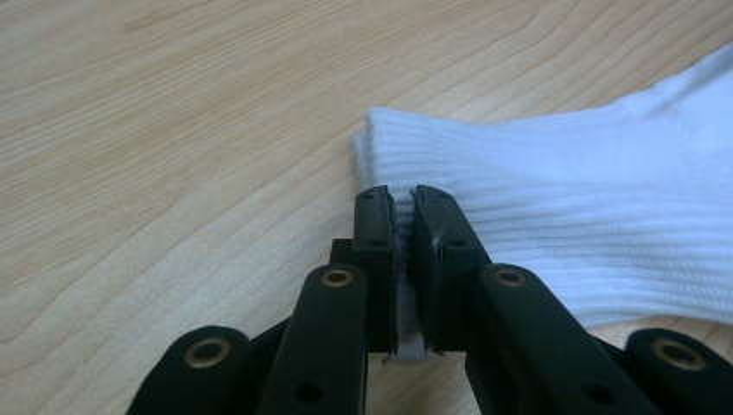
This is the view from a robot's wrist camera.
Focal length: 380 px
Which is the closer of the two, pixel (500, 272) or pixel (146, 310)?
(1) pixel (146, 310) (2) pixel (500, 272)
2
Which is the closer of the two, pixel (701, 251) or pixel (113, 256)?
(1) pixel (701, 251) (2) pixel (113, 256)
1
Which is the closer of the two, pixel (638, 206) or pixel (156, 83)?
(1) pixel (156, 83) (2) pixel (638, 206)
2
